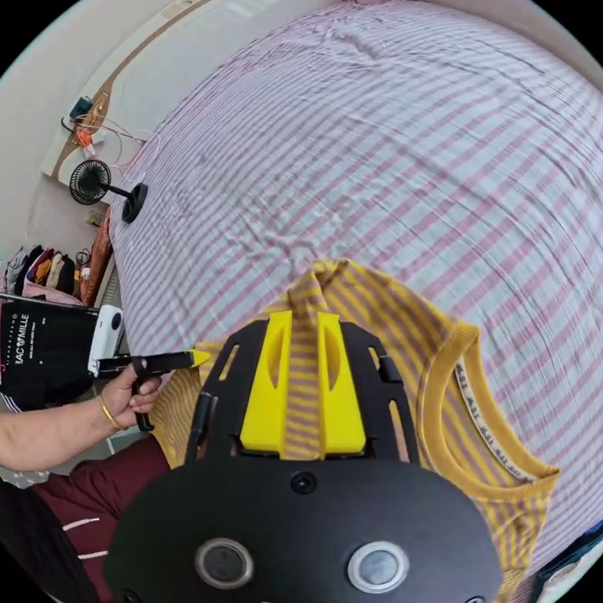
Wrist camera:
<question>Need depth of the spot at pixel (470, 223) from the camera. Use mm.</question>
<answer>That's 248 mm.</answer>
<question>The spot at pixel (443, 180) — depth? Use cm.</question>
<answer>Close to 27.4 cm.</answer>
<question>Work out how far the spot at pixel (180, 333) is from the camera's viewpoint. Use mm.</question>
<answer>503 mm, roughly.</answer>
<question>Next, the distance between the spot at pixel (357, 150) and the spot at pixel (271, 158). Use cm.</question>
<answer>About 20.9 cm apart.</answer>
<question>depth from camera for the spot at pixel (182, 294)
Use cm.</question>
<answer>Roughly 51.8 cm from the viewpoint.</answer>
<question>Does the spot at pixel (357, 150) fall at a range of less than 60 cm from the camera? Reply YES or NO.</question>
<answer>YES</answer>
